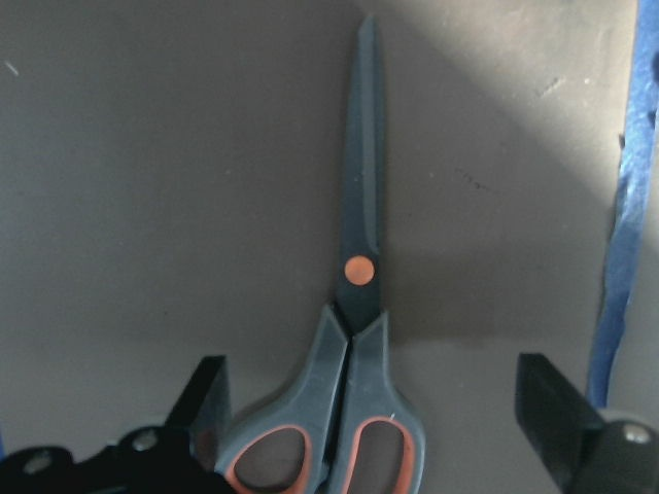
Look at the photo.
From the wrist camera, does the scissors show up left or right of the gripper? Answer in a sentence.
To line up with the scissors, the gripper must shift left.
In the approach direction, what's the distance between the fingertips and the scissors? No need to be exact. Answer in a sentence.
The forward distance from the fingertips along the tool axis to the scissors is 0.01 m.
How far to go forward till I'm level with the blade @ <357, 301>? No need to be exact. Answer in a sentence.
The axial distance from the jaws to the blade @ <357, 301> is 0.01 m.
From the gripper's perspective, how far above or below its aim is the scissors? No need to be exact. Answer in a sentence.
Viewed through the wrist-mounted camera, the scissors are displaced vertically from the gripper's boresight by 0.02 m down.
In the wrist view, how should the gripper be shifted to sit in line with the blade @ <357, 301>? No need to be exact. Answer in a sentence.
To line the gripper up with the blade @ <357, 301>, it should move 0.00 m left and 0.02 m up.
